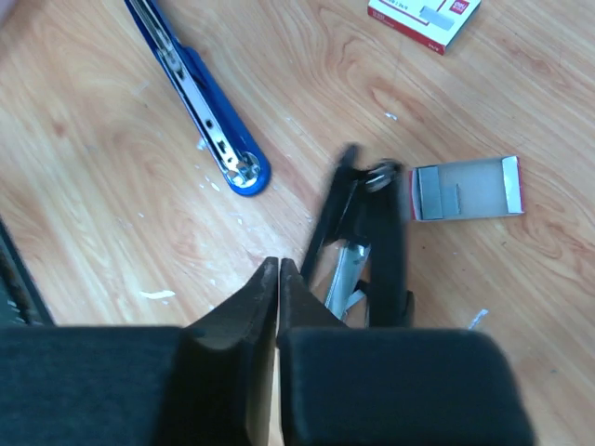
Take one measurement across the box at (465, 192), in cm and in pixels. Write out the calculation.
Actual span: about 3.9 cm
Endpoints: (462, 161), (468, 218)
Span in pixels = sqrt((468 - 462)^2 + (218 - 161)^2) = 57 px
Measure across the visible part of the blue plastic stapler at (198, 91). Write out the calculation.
Actual span: about 3.4 cm
Endpoints: (183, 102), (215, 81)
Span in pixels = sqrt((215 - 183)^2 + (102 - 81)^2) = 38 px
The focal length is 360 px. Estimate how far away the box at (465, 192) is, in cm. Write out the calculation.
Distance from the camera = focal length * actual span / span in pixels = 360 * 3.9 / 57 = 24.6 cm
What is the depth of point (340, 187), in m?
0.19
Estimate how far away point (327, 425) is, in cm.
2.9
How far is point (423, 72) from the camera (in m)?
0.26
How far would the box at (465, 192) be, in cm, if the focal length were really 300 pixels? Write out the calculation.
Distance from the camera = focal length * actual span / span in pixels = 300 * 3.9 / 57 = 20.5 cm
